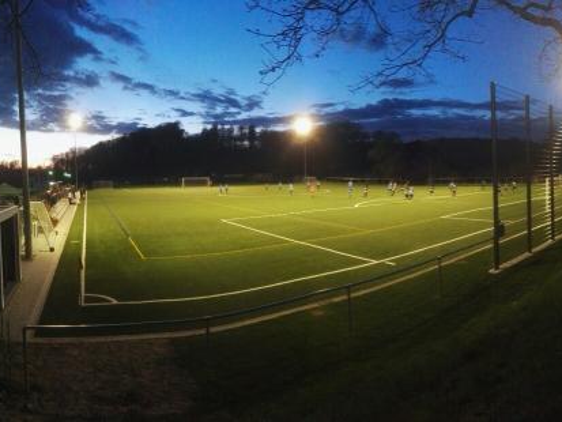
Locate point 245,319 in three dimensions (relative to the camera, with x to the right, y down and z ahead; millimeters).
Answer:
(-705, 2182, 11338)

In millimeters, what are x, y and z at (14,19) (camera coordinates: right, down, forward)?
(-2877, -2070, 6271)

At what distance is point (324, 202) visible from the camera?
150ft

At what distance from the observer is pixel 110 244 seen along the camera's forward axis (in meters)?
24.2

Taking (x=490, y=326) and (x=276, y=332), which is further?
(x=276, y=332)

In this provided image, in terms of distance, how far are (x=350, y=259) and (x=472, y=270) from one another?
4692mm

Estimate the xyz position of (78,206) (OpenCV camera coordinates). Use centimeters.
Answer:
(-1782, -42, 5070)

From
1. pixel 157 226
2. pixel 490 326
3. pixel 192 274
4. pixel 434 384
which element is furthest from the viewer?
pixel 157 226

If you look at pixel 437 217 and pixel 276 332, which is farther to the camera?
pixel 437 217

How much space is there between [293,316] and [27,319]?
5.40 m

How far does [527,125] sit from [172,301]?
9764mm

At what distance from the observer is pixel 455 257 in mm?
16400

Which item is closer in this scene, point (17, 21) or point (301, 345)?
point (17, 21)

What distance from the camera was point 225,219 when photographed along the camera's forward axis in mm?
32818

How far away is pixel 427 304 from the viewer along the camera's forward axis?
1135cm

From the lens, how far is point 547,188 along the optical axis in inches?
685

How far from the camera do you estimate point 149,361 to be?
29.4ft

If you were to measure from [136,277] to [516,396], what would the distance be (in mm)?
13409

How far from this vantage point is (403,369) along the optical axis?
7127mm

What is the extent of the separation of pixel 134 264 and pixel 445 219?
16.8 metres

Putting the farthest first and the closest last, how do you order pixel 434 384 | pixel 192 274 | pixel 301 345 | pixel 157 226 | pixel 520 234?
pixel 157 226, pixel 520 234, pixel 192 274, pixel 301 345, pixel 434 384

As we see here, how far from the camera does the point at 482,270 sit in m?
14.0

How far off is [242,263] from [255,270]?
132 cm
